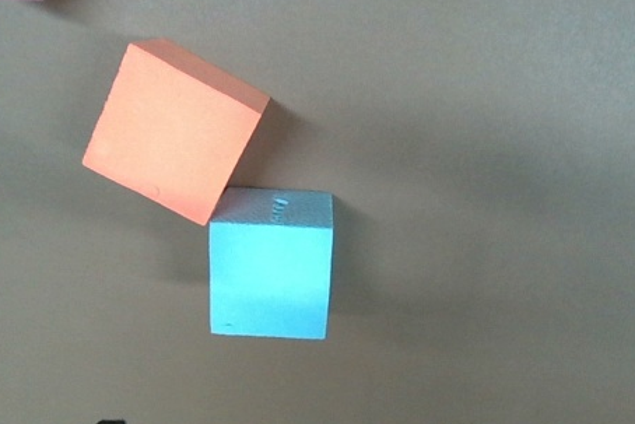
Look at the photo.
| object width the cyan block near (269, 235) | 5.8 cm |
